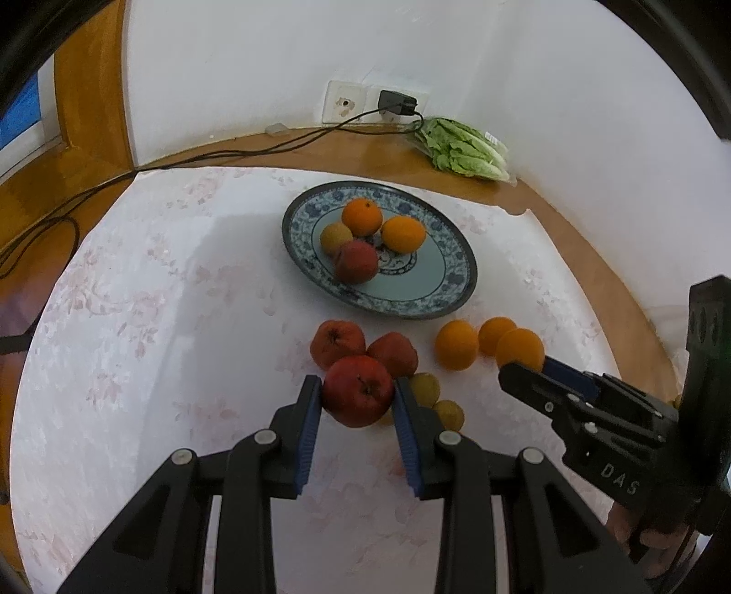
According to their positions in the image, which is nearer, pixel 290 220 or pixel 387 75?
pixel 290 220

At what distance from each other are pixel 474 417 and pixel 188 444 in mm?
182

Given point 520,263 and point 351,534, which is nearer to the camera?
point 351,534

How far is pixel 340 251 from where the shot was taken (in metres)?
0.19

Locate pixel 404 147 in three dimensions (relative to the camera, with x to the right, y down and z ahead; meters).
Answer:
(0.091, -0.293, 0.436)

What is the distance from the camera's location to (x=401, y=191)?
284 mm

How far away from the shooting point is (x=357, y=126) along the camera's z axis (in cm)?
46.2

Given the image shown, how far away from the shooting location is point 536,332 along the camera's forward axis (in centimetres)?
23.4

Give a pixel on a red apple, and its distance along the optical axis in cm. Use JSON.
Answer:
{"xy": [359, 396], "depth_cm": 10.4}

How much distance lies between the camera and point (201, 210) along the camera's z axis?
232 millimetres

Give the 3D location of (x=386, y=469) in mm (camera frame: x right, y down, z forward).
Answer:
(19, 90, 143)

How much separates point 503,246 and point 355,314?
23.0 cm

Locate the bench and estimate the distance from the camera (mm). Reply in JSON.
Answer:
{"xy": [137, 366], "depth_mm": 138}

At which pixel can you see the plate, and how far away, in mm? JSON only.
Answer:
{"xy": [450, 293], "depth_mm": 221}

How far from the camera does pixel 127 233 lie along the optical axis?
0.20m

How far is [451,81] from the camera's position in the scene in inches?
18.85

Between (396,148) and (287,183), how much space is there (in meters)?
0.25

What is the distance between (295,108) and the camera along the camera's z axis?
374mm

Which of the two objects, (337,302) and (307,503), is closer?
(307,503)

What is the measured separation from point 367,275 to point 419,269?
0.209 feet
